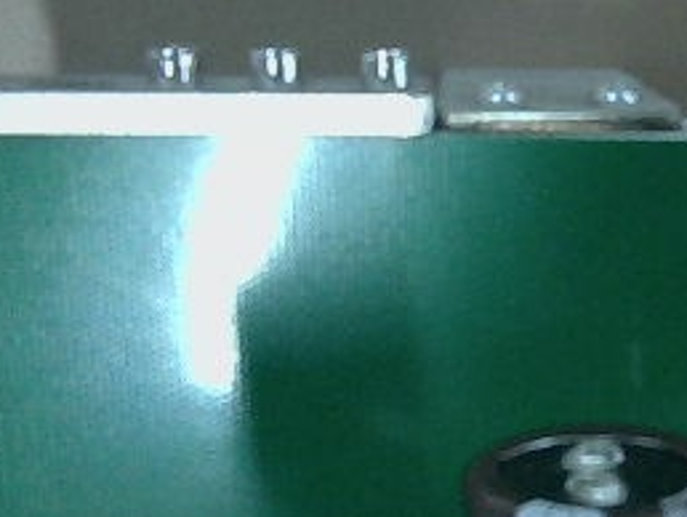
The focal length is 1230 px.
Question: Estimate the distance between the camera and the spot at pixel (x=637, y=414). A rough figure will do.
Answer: 0.17 m

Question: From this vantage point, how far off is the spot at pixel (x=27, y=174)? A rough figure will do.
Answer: 0.17 m

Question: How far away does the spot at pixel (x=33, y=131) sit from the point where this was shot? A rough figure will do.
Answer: 0.17 m

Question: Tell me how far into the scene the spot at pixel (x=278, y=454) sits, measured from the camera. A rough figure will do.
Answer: 0.17 m

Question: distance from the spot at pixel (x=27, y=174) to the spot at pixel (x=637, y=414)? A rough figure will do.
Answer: 0.09 m

